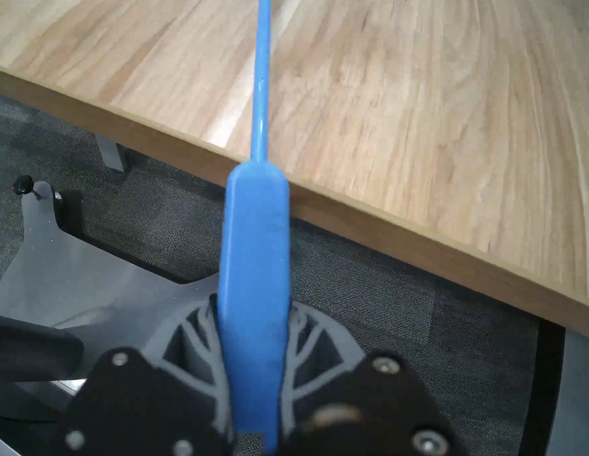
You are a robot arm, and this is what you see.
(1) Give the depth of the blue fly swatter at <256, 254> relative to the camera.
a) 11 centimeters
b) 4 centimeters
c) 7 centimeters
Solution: a) 11 centimeters
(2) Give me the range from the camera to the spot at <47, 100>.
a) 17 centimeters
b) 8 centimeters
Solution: a) 17 centimeters
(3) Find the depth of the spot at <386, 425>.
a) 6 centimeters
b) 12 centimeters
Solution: a) 6 centimeters
